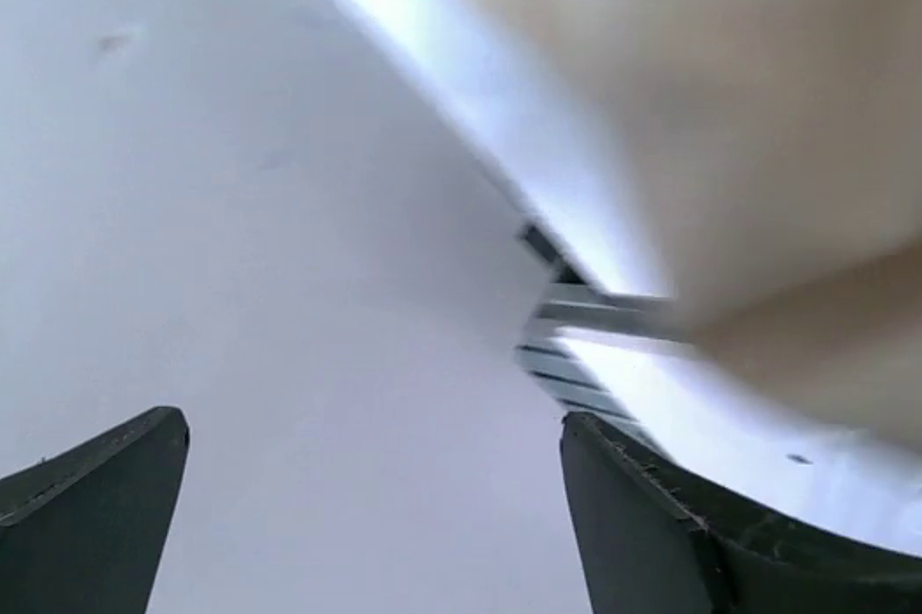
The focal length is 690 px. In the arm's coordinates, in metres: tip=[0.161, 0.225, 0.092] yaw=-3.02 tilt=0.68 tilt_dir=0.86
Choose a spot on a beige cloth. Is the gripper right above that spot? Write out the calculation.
Beige cloth: at (773, 65)
Where the gripper would land: (551, 127)
Error right in the picture ≈ 0.033 m
Error up in the picture ≈ 0.046 m
Picture right, in the arm's axes = (cos(yaw), sin(yaw)) = (cos(-3.02), sin(-3.02)) = (-0.993, -0.121)
Picture up, in the arm's axes = (-sin(yaw), cos(yaw)) = (0.121, -0.993)
Move = error right × picture right + error up × picture up = 0.033 × (-0.993, -0.121) + 0.046 × (0.121, -0.993) = (-0.027, -0.050) m
New position = tip + move = (0.161, 0.225) + (-0.027, -0.050) = (0.134, 0.175) m
Distance to move = √((-0.027)² + (-0.050)²) = 0.057 m
Lined up (within 0.02 m)? 0.057 ≥ 0.02, so no
